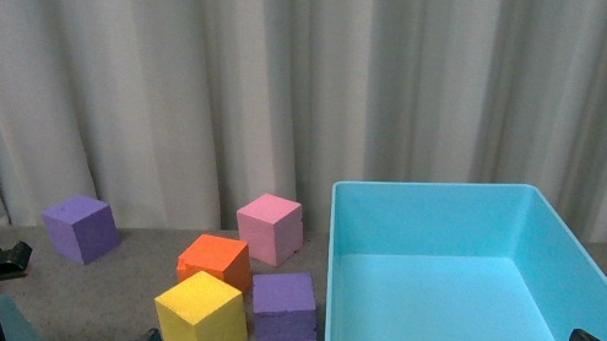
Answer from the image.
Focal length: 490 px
Teleop here, how wide is the smooth block at column 81, row 223 so I can set the jaws? I need it in cm.
Answer: about 8.2 centimeters
